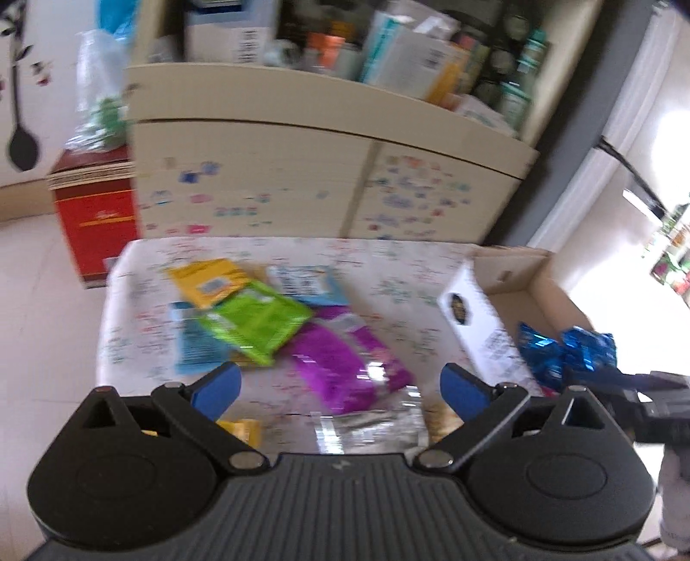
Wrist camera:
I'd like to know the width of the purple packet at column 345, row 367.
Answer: 9.4 cm.
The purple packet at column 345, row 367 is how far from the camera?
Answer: 25.8 cm.
